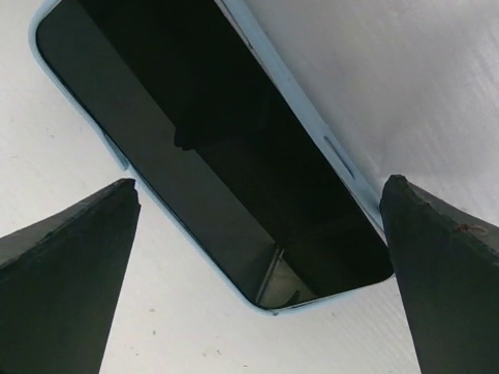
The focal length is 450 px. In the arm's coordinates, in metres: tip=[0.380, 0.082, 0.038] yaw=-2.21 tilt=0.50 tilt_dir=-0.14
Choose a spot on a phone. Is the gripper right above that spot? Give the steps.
Phone: pixel (152, 44)
Spot straight below the gripper: (272, 159)
Error right in the image ≈ -0.044 m
Error up in the image ≈ 0.041 m
Image right, in the arm's axes = (cos(yaw), sin(yaw)) = (cos(-2.21), sin(-2.21)) = (-0.597, -0.803)
Image up, in the arm's axes = (-sin(yaw), cos(yaw)) = (0.803, -0.597)
Move = error right × image right + error up × image up = -0.044 × (-0.597, -0.803) + 0.041 × (0.803, -0.597) = (0.059, 0.011) m
New position = tip + move = (0.380, 0.082) + (0.059, 0.011) = (0.439, 0.093) m
Length of the move = √(0.059² + 0.011²) = 0.060 m
Lined up (within 0.02 m)? 0.060 ≥ 0.02, so no
